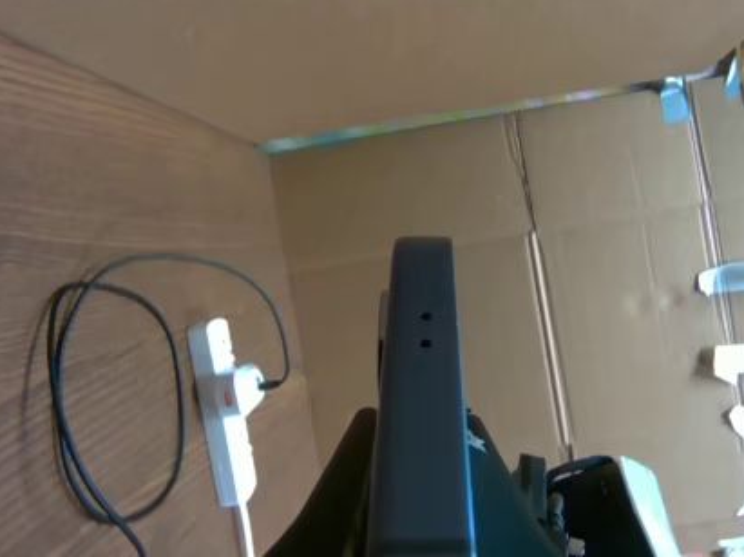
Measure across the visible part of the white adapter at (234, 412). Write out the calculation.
Real size ≈ 20.4 cm
Edge pixels: (218, 319), (250, 496)
Size in the image = √((250 − 218)² + (496 − 319)²) = 180 px
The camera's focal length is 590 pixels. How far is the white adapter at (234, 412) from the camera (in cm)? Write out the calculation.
Distance = focal length × real size ÷ size in the image = 590 × 20.4 ÷ 180 = 66.9 cm
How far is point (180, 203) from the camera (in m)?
0.681
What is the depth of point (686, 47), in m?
0.816
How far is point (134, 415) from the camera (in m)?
0.522
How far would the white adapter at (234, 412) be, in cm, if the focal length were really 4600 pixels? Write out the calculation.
Distance = focal length × real size ÷ size in the image = 4600 × 20.4 ÷ 180 = 521.3 cm
